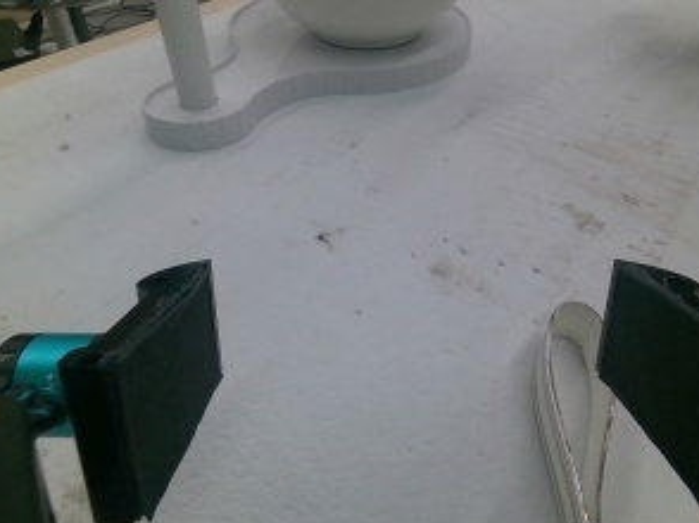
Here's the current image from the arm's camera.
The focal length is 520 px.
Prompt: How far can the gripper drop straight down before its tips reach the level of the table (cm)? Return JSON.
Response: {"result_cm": 5.8}

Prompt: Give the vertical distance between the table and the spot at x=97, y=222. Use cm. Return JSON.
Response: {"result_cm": 0.0}

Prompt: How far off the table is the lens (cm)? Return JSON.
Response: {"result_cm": 14.2}

